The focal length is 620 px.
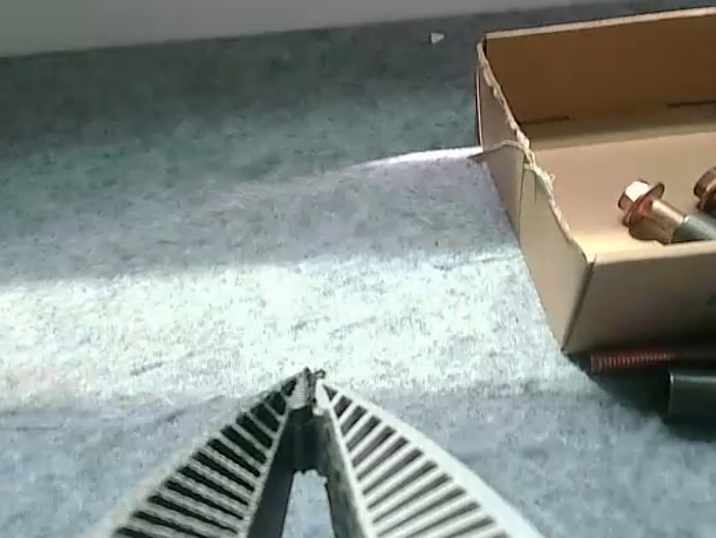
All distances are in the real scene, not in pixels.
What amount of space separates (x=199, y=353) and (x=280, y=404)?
131 mm

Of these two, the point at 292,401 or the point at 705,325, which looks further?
the point at 705,325

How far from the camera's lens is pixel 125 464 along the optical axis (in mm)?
210

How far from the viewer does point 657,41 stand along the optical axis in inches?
11.58

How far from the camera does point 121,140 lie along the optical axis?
35.3cm

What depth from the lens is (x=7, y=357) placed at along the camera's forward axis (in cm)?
24.8

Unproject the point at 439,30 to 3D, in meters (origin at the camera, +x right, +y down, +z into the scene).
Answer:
(0.053, -0.155, 0.412)

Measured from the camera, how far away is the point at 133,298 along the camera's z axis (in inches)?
10.43

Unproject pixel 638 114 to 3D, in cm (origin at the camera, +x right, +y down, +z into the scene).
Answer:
(14.2, -7.8, 31.9)

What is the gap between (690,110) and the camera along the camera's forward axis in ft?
1.05

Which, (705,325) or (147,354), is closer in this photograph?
(705,325)

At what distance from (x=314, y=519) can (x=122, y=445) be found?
7.5cm

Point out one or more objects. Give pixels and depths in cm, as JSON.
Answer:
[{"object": "bare reddish threaded bolt", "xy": [638, 360], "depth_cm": 21.4}]

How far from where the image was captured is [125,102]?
0.38m

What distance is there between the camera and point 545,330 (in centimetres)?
23.5

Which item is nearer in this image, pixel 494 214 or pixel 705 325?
pixel 705 325

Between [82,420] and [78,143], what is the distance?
191mm

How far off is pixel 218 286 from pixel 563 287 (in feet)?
0.46
